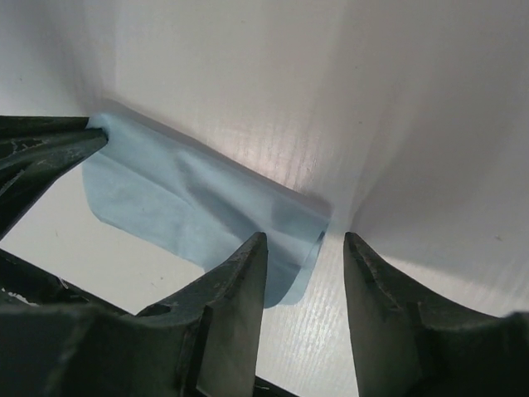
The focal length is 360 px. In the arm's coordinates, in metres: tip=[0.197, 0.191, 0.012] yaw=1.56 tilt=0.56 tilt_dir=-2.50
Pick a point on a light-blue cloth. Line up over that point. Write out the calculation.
Light-blue cloth: at (170, 193)
Spot straight below the gripper: (310, 231)
Error right in the image ≈ -0.073 m
Error up in the image ≈ 0.006 m
Image right, in the arm's axes = (cos(yaw), sin(yaw)) = (cos(1.56), sin(1.56)) = (0.011, 1.000)
Image up, in the arm's axes = (-sin(yaw), cos(yaw)) = (-1.000, 0.011)
Move = error right × image right + error up × image up = -0.073 × (0.011, 1.000) + 0.006 × (-1.000, 0.011) = (-0.007, -0.073) m
Goal = tip + move = (0.197, 0.191) + (-0.007, -0.073) = (0.190, 0.118) m
Distance to move = √((-0.007)² + (-0.073)²) = 0.073 m
Already lined up (within 0.02 m)? 0.073 ≥ 0.02, so no
